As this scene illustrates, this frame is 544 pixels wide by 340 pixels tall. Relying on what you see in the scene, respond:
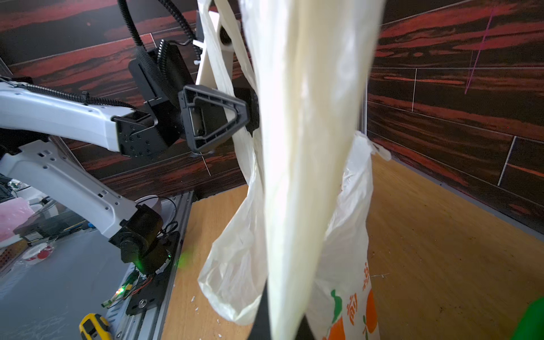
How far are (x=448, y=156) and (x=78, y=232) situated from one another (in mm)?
1185

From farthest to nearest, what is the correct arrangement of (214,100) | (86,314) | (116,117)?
(86,314), (116,117), (214,100)

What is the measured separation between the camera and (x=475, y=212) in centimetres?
41.6

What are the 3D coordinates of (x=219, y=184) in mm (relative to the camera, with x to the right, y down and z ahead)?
(-236, 63, 773)

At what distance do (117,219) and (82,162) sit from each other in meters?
0.425

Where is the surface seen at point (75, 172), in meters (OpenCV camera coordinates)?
(-0.360, 0.007, 0.338)

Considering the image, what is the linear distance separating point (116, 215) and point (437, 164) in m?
0.783

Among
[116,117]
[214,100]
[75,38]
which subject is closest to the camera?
[214,100]

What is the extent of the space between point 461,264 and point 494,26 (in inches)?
15.93

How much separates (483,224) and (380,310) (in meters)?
0.291

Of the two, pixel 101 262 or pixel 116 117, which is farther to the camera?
pixel 101 262

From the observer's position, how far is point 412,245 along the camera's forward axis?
0.386 meters

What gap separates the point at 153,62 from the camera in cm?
23.6

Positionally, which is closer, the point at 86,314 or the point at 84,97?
the point at 84,97

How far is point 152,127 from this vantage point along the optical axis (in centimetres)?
26.8

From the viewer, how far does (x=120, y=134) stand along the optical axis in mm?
273

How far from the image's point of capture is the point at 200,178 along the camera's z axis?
29.30 inches

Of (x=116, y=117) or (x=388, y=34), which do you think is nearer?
(x=116, y=117)

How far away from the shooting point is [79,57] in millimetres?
518

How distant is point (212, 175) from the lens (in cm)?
75.2

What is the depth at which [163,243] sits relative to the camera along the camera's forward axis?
0.519m

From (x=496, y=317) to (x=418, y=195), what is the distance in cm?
26.5

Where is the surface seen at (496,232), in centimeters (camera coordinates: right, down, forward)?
(42.8, 11.9, 37.1)
